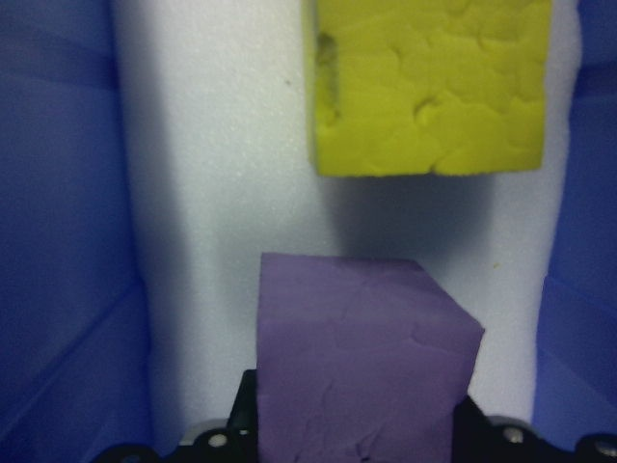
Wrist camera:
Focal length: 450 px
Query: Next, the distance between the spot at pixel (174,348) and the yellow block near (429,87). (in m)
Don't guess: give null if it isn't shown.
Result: 0.145
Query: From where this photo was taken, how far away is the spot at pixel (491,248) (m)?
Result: 0.186
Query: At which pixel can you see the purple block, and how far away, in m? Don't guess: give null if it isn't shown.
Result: (362,357), 0.122 m
